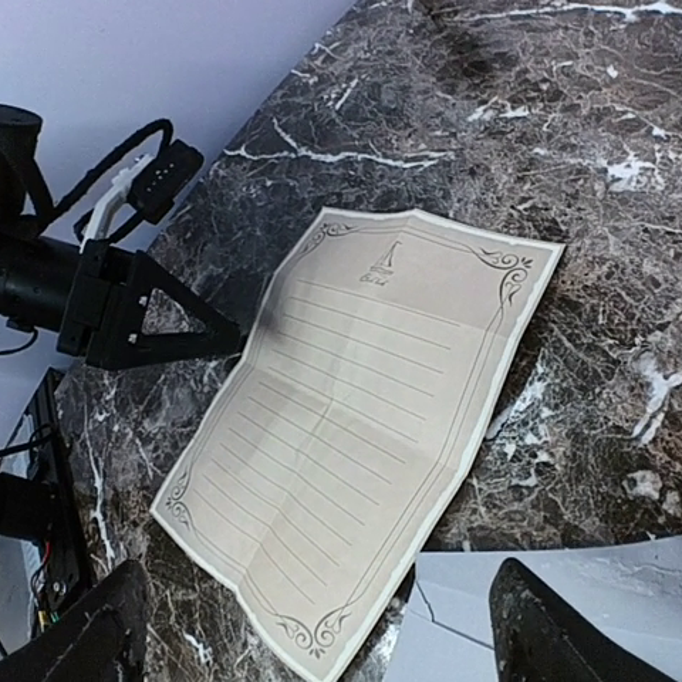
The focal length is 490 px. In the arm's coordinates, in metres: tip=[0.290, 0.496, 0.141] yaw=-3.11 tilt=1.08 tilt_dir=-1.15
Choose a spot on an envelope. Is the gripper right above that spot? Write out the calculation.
Envelope: pixel (667, 597)
Where the gripper would land: (490, 580)
Offset right in the picture: about 0.074 m
Offset up in the picture: about -0.020 m
Picture right, in the arm's axes = (cos(yaw), sin(yaw)) = (cos(-3.11), sin(-3.11)) = (-1.000, -0.032)
Picture up, in the arm's axes = (-sin(yaw), cos(yaw)) = (0.032, -1.000)
Move = offset right * picture right + offset up * picture up = 0.074 * (-1.000, -0.032) + (-0.020) * (0.032, -1.000) = (-0.075, 0.018) m
New position = tip + move = (0.290, 0.496) + (-0.075, 0.018) = (0.215, 0.514) m
Distance to move = sqrt((-0.075)^2 + 0.018^2) = 0.077 m
Lined up (within 0.02 m)? 0.077 >= 0.02, so no
